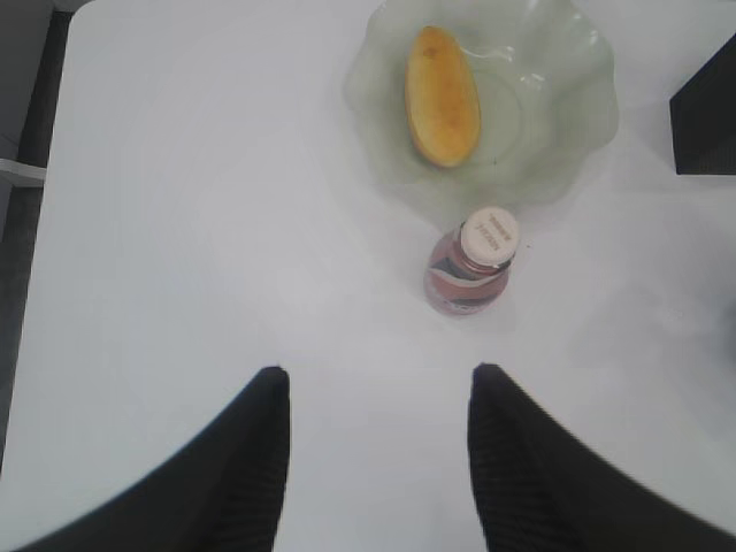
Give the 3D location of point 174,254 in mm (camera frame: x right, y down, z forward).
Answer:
(-168, -2, 491)

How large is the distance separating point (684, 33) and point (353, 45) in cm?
30.3

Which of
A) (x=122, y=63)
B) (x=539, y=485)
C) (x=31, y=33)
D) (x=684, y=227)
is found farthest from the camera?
(x=31, y=33)

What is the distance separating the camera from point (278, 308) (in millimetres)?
476

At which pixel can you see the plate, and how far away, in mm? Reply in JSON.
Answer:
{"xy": [551, 125], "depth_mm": 495}

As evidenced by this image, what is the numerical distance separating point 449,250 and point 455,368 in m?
0.139

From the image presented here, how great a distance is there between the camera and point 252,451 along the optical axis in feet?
0.292

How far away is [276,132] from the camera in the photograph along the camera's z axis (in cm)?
51.2

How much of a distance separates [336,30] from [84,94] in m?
0.241

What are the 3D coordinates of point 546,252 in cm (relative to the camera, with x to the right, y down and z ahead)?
(15.1, -0.4, 48.0)

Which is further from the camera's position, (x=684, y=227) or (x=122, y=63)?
(x=122, y=63)

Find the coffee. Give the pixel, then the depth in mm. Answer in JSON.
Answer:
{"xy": [472, 262], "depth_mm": 330}

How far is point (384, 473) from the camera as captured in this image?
44.4cm

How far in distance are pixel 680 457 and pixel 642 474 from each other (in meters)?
0.033

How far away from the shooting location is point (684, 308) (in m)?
0.465

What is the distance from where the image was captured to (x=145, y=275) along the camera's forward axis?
487 mm

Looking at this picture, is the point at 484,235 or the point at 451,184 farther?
the point at 451,184

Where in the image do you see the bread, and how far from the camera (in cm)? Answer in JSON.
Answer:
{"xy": [439, 98], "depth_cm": 44.5}

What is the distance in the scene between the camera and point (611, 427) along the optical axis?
44.7cm

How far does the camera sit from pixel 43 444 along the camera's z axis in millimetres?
460
